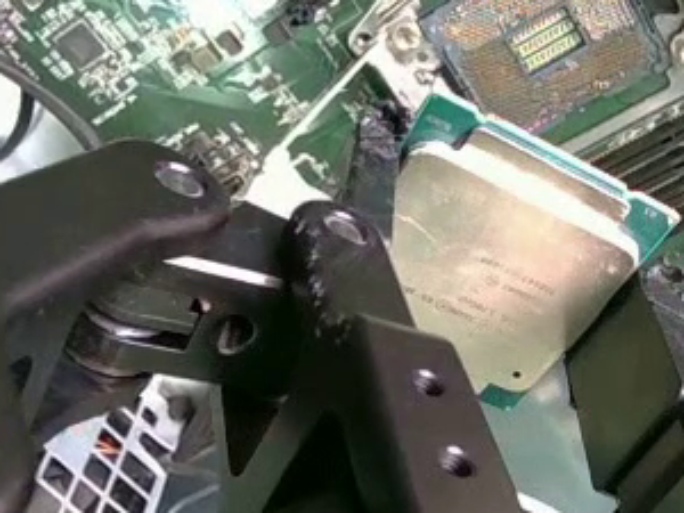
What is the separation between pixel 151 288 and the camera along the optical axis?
0.107 m

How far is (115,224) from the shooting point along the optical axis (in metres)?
0.096

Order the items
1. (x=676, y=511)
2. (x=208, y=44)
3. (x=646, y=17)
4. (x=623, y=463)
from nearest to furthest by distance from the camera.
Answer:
(x=676, y=511) < (x=623, y=463) < (x=646, y=17) < (x=208, y=44)

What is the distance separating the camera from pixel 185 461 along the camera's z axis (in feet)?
1.205

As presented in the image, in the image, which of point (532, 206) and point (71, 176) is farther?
point (532, 206)

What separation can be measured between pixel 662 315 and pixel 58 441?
0.245 meters

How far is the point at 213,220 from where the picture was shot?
0.106 metres

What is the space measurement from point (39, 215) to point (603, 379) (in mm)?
89

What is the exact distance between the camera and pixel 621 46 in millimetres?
265

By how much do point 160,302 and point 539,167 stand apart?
0.063 meters

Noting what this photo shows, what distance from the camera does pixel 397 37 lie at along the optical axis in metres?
0.267

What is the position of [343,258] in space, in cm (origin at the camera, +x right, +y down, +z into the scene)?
(0.0, 0.0, 11.2)

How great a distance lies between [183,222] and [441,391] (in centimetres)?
3.5

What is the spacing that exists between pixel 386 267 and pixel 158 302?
2.7cm

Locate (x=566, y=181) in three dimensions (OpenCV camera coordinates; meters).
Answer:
(0.035, -0.012, 0.139)

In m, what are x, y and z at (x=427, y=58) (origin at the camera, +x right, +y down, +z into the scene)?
(0.026, -0.059, 0.271)

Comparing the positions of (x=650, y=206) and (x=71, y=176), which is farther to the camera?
(x=650, y=206)

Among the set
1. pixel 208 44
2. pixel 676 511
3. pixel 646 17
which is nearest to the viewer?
pixel 676 511

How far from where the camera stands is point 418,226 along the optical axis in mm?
143

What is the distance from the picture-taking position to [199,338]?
112 mm

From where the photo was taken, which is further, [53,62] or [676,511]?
[53,62]

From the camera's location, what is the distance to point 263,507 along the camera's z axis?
3.74 inches
